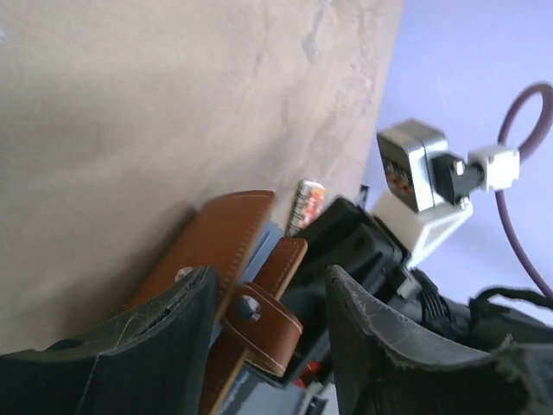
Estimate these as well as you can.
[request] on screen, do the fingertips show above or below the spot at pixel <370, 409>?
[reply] above
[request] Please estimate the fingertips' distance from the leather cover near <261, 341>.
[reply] 2.6 cm
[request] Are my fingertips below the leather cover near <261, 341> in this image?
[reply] no
